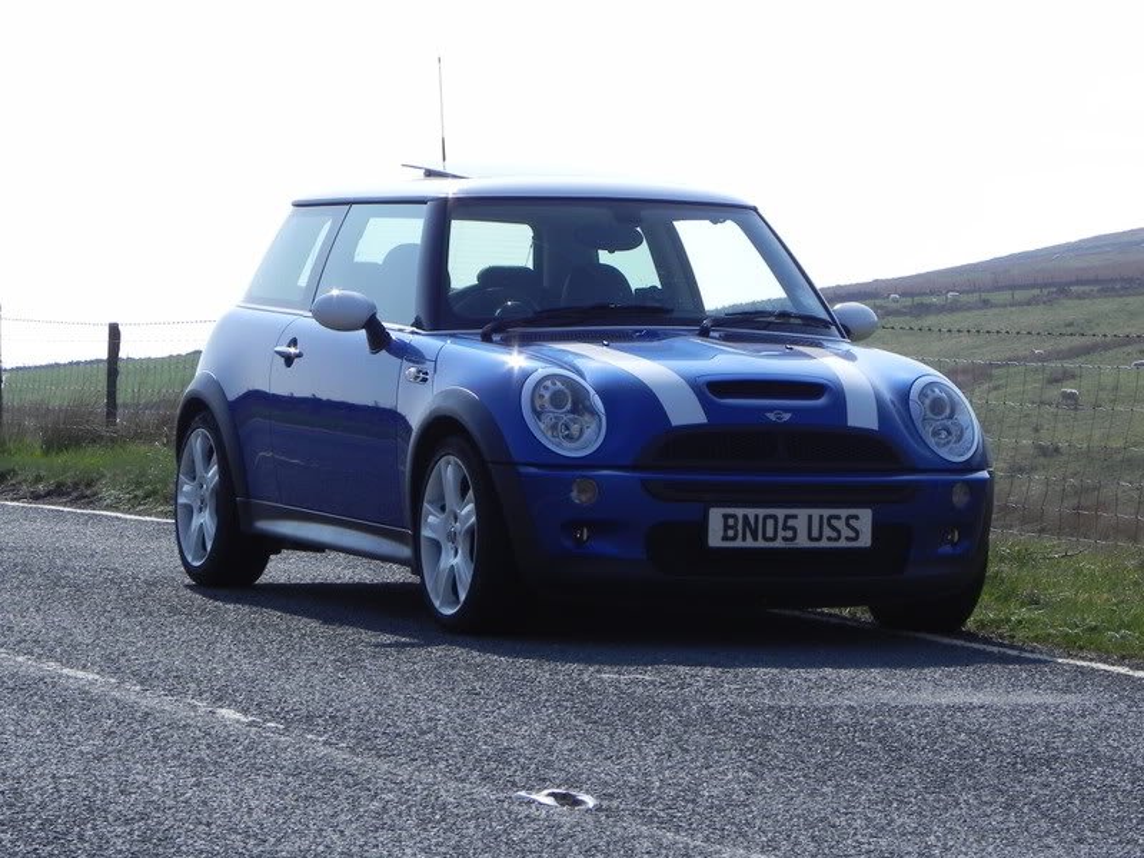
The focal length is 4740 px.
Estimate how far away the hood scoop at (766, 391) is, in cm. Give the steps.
Edge pixels: (706, 389), (827, 391)
True size ~ 35.4 cm
Size in the image = sqrt((827 - 706)**2 + (391 - 389)**2) = 121 px
Distance = focal length * true size / size in the image = 4740 * 35.4 / 121 = 1386.7 cm
